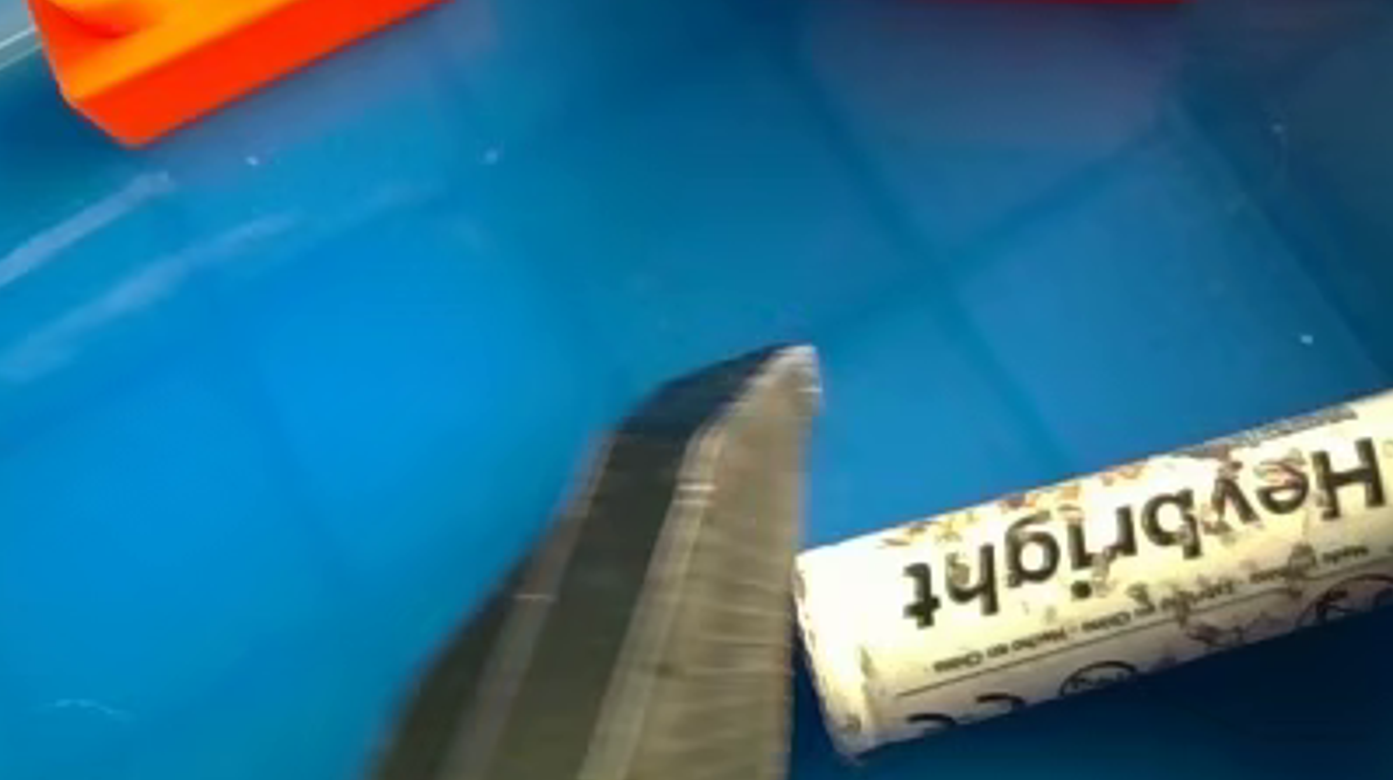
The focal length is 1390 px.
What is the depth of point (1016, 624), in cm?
9.2
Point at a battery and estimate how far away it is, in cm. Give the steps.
Pixel: (1160, 557)
Opposite edges: (1134, 463), (1188, 659)
Apparent size = √((1188 - 1134)² + (659 - 463)²) = 203 px
Real size ≈ 1.4 cm
Depth = focal length · real size / apparent size = 1390 · 1.4 / 203 = 9.6 cm
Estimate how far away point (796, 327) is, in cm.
11.2
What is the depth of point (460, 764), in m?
0.061
